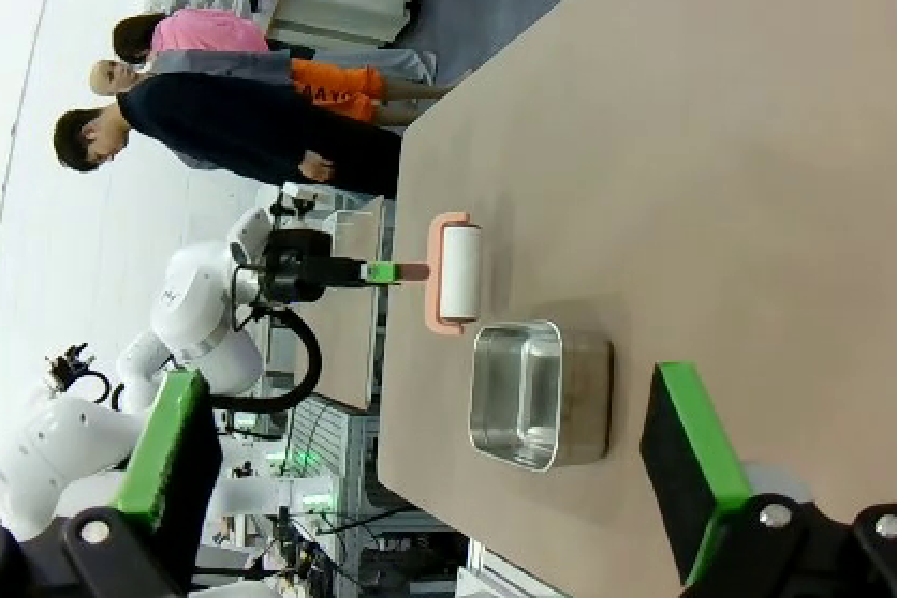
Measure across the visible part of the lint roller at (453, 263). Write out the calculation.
Actual size ≈ 13.6 cm
Edge pixels: (451, 335), (456, 213)
Size in pixels = sqrt((456 - 451)^2 + (335 - 213)^2) = 122 px
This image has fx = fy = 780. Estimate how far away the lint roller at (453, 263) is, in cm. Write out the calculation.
Depth = focal length * actual size / size in pixels = 780 * 13.6 / 122 = 87.0 cm
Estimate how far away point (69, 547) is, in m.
0.090
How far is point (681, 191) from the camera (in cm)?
58.6
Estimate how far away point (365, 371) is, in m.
2.033
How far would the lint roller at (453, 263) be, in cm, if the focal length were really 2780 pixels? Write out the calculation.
Depth = focal length * actual size / size in pixels = 2780 * 13.6 / 122 = 309.9 cm
